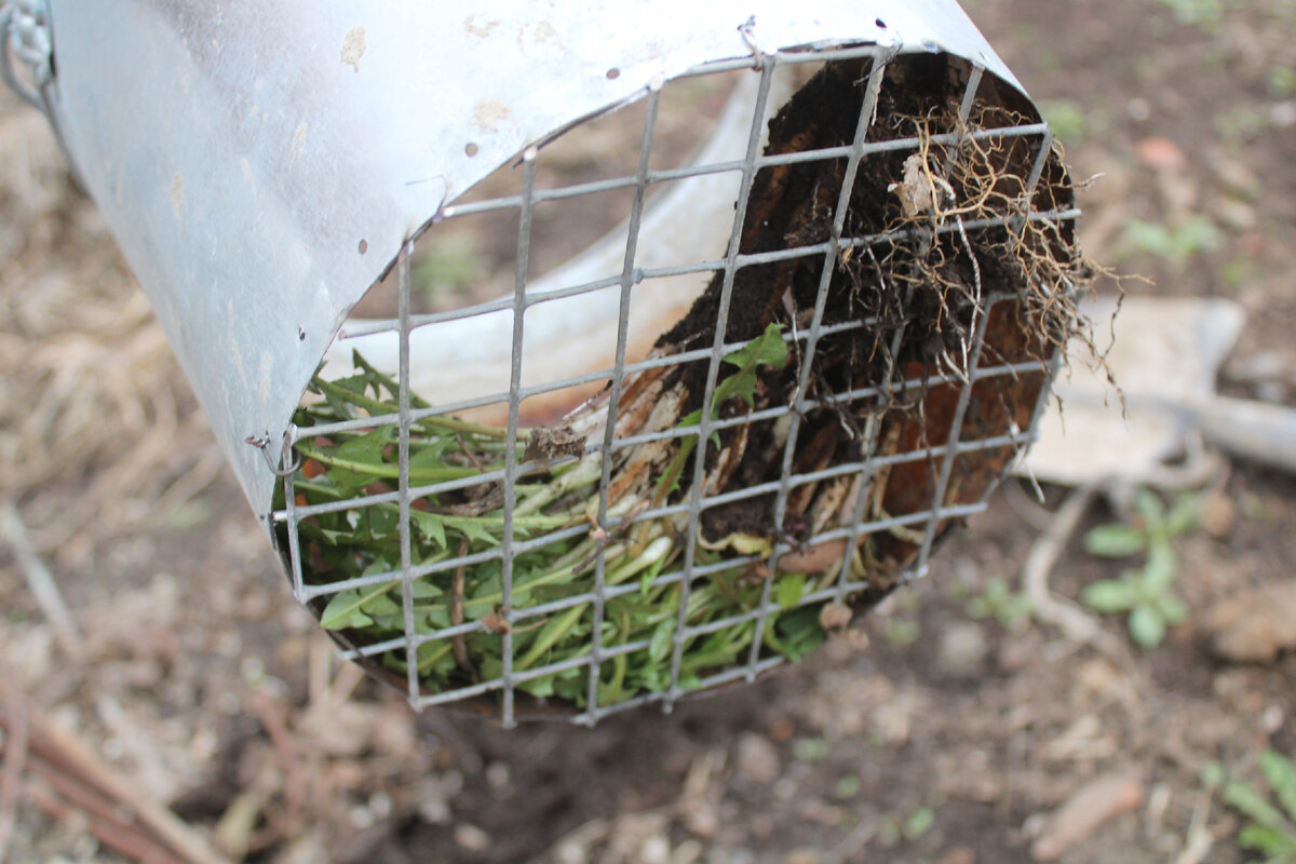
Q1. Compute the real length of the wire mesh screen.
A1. ~0.105 m.

